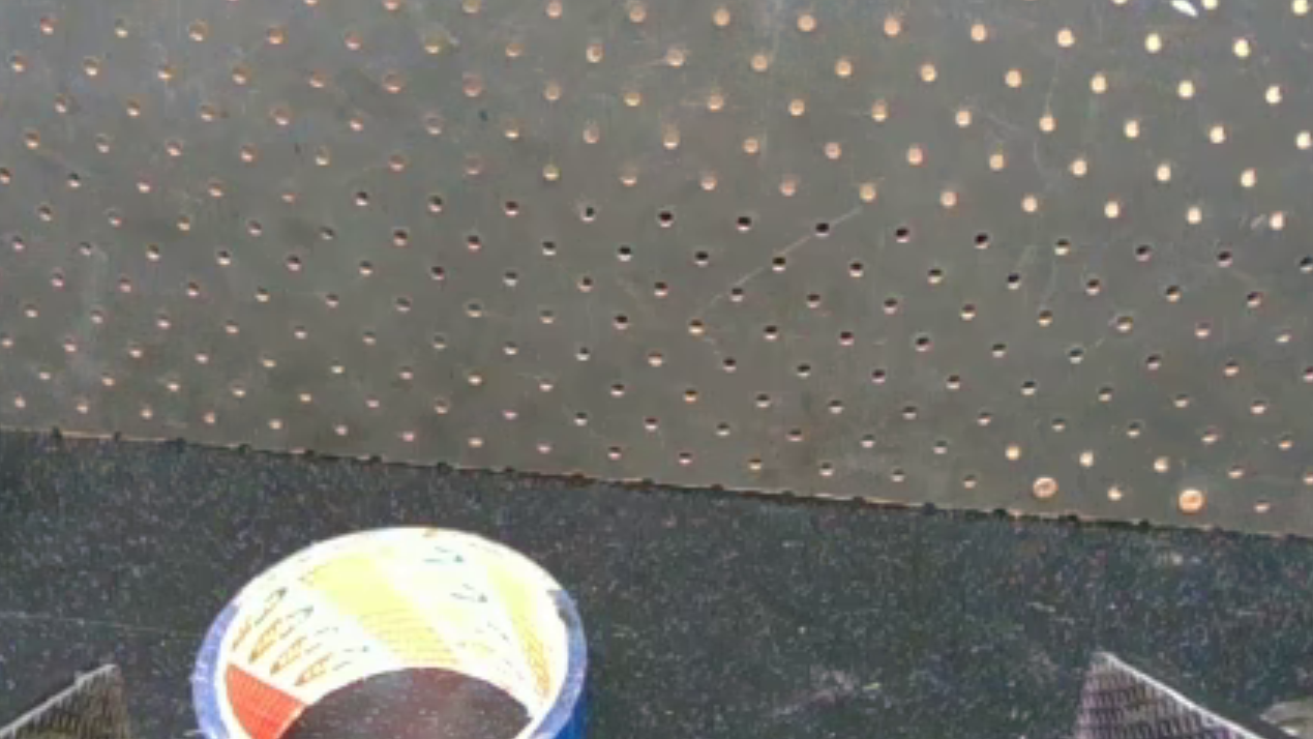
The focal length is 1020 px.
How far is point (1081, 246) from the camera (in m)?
0.323
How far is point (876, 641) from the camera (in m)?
0.315
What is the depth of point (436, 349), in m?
0.365
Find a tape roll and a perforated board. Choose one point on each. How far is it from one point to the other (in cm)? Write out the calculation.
Tape roll: pixel (386, 603), depth ≈ 27.6 cm
Perforated board: pixel (911, 150), depth ≈ 31.5 cm
Gap in the image plane ≈ 20.3 cm
Depth gap = 31.5 − 27.6 = 3.9 cm
Total distance = √(gap in the image plane² + depth gap²) = √(20.3² + 3.9²) = 20.7 cm
